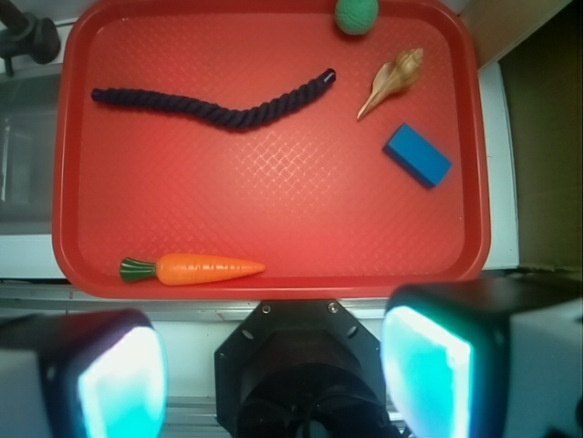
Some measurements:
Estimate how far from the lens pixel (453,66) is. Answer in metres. 0.299
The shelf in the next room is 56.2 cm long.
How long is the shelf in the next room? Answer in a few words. 56.2 cm
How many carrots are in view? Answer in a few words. Just one carrot.
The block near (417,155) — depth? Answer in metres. 0.280
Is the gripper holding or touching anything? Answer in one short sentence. No, the gripper looks open and empty.
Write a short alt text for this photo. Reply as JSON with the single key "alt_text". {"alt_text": "A robot gripper near a tray of small objects, seen from above"}
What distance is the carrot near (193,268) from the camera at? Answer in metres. 0.268
